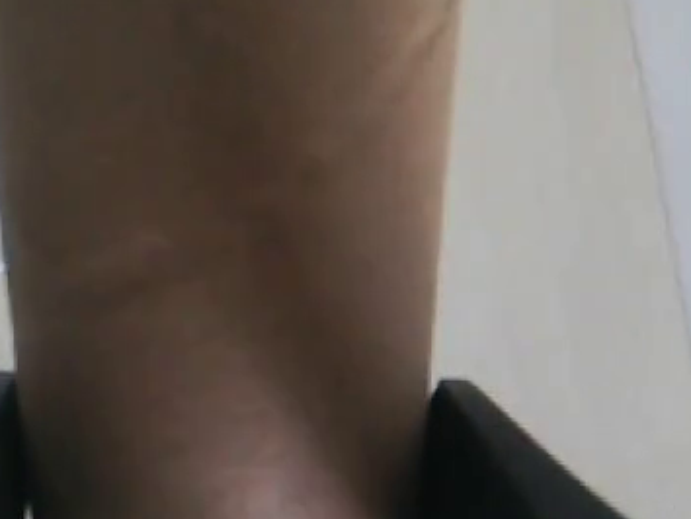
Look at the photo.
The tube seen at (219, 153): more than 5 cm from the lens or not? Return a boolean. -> True
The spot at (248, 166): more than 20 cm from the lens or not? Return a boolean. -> False
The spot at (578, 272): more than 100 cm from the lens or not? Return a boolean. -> False
